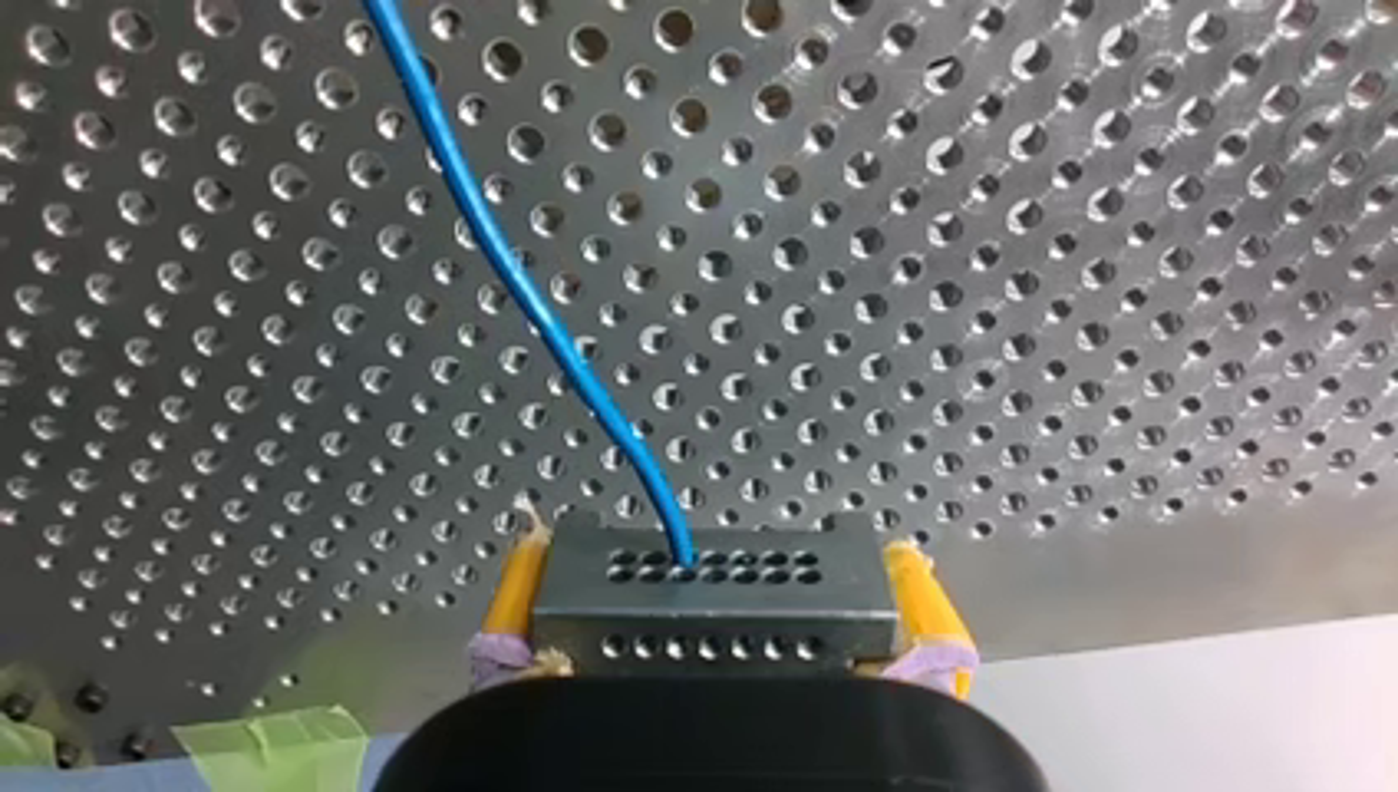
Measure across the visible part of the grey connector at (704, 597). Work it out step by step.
Real span ≈ 4.1 cm
Opposite edges: (529, 597), (891, 597)
Span in pixels = 891 − 529 = 362 px
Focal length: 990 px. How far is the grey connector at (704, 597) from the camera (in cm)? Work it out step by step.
Distance = focal length × real span ÷ span in pixels = 990 × 4.1 ÷ 362 = 11.2 cm
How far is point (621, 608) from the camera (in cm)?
11.1
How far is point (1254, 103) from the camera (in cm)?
23.8
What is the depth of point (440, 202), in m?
0.250
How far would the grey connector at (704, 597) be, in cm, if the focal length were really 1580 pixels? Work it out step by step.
Distance = focal length × real span ÷ span in pixels = 1580 × 4.1 ÷ 362 = 17.9 cm
